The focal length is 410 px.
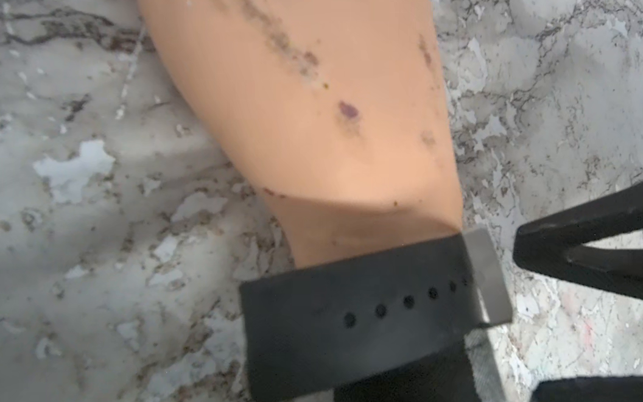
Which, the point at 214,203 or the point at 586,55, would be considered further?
the point at 586,55

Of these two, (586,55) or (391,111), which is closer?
(391,111)

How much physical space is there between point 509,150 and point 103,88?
16.0 centimetres

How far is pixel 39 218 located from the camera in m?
0.105

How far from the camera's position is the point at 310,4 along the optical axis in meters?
0.098

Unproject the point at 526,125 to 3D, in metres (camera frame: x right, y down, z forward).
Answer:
(0.105, -0.036, 0.193)

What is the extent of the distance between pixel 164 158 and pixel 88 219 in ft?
0.072

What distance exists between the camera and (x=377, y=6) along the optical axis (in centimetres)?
10.7

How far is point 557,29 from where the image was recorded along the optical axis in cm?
21.9

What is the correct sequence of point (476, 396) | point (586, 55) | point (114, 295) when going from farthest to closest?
point (586, 55), point (114, 295), point (476, 396)

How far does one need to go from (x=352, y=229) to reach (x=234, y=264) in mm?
42

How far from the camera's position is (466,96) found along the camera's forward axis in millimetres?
176

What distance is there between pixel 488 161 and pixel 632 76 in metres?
0.180

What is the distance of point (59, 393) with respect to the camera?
0.101 meters

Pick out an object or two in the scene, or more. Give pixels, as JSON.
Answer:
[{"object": "metal buckle", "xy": [488, 276]}]

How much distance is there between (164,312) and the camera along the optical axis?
0.112 metres

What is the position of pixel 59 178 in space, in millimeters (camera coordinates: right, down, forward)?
(-59, -4, 108)

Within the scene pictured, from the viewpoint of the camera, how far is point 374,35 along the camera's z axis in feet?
0.340
